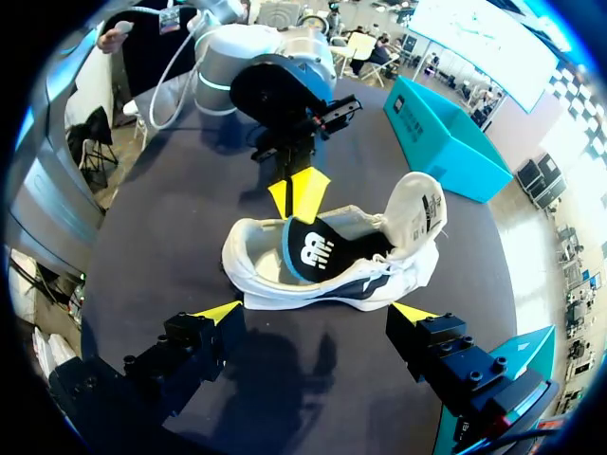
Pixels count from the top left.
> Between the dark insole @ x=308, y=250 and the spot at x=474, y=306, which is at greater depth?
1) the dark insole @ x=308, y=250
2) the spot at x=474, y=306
2
